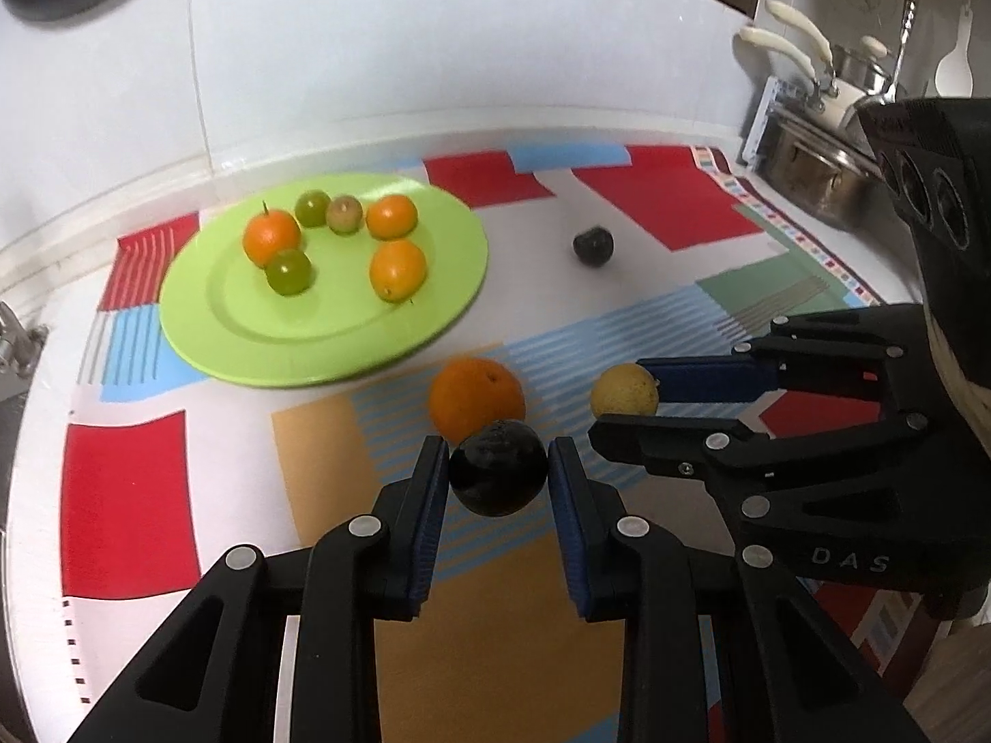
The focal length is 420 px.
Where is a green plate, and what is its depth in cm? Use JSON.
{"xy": [224, 320], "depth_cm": 20.9}
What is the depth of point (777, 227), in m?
0.412
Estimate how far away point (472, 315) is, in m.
0.244
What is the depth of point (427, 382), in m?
0.208
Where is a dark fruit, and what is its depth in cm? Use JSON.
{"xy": [500, 468], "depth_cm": 11.4}
